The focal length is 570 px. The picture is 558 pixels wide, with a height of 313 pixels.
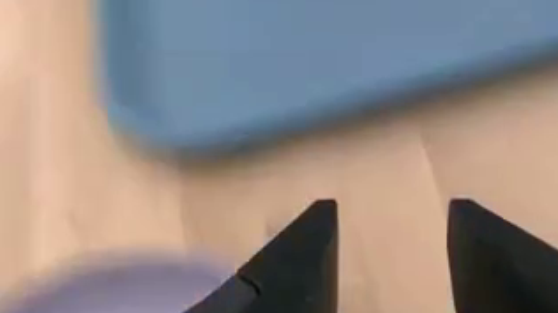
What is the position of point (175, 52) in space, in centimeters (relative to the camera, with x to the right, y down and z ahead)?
(-7.3, -7.4, 41.3)

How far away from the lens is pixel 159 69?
0.407m

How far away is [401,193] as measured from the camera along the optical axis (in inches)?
12.67

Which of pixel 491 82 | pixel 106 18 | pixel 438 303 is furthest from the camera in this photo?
pixel 106 18

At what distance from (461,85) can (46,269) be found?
10.79 inches

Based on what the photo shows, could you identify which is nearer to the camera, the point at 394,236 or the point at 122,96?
the point at 394,236

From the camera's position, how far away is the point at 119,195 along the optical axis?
368 millimetres

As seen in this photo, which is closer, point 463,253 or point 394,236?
point 463,253

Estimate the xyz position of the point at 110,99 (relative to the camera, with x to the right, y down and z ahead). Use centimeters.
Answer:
(-10.6, -3.6, 37.2)

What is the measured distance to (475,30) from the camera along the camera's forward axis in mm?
358

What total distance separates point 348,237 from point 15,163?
9.31 inches

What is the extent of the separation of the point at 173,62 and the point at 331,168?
0.475 ft

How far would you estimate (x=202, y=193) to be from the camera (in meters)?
0.352

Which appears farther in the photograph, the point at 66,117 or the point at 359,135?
the point at 66,117

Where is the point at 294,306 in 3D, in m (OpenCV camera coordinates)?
(0.002, 0.018, 0.069)

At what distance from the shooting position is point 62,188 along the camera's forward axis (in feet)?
1.255

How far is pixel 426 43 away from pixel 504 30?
0.163 ft

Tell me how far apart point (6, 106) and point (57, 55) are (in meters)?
0.053

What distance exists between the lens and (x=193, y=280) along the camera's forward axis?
294mm

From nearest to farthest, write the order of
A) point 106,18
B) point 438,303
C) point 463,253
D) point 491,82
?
point 463,253 → point 438,303 → point 491,82 → point 106,18

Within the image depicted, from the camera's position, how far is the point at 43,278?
35.0cm

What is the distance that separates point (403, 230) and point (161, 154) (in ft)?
0.534

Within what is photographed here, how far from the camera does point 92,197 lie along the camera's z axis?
373 mm
